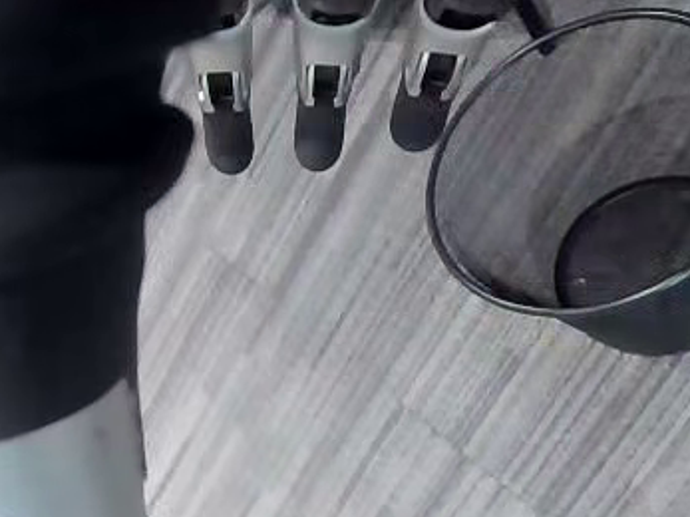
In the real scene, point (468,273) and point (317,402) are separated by 41.3 cm, point to point.
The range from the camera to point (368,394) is 80.7 cm.
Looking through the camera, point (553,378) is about 68.5 cm away.
